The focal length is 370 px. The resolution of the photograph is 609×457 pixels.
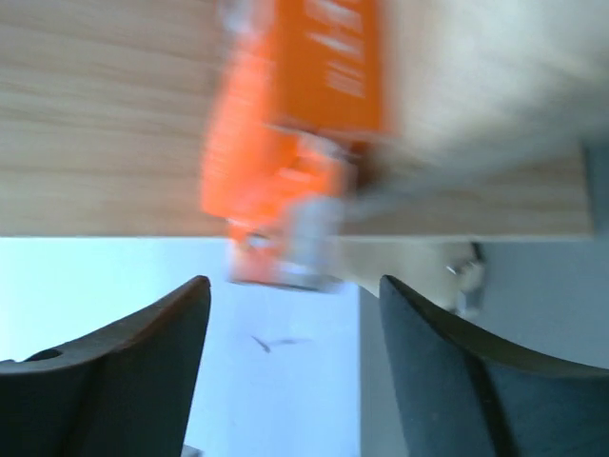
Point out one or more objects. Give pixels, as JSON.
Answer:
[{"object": "orange pack", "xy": [295, 143]}]

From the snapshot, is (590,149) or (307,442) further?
(307,442)

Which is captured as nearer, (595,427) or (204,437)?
(595,427)

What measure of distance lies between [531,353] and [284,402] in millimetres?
562

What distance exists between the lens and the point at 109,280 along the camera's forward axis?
495 millimetres

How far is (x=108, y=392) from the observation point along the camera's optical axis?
68 mm

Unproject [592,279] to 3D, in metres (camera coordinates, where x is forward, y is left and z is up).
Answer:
(0.234, -0.183, -0.030)

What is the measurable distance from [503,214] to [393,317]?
4.88 inches

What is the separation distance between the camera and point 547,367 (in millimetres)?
63

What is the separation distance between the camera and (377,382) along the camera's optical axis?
475 mm

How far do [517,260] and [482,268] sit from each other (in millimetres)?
30

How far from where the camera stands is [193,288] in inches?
4.87

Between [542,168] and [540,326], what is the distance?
0.118m

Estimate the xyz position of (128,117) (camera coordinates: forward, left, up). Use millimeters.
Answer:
(145, 69, 45)

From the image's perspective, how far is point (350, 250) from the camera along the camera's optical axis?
0.324 metres

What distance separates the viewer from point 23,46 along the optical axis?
0.444 ft

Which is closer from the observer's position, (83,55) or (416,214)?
(83,55)

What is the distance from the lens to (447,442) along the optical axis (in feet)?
0.260
